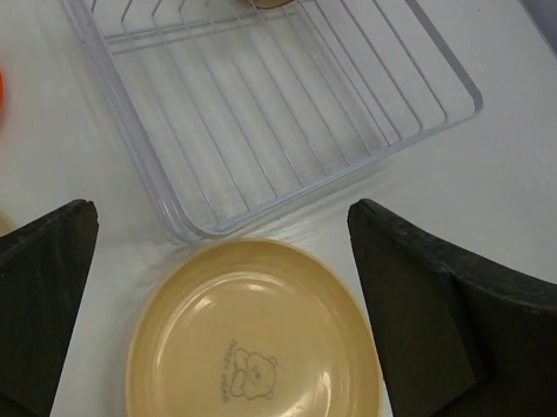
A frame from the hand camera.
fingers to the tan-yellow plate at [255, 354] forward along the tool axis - 22 millimeters
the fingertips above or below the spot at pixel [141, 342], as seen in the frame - Above
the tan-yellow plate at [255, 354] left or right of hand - Right
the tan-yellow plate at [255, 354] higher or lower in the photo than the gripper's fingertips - Lower
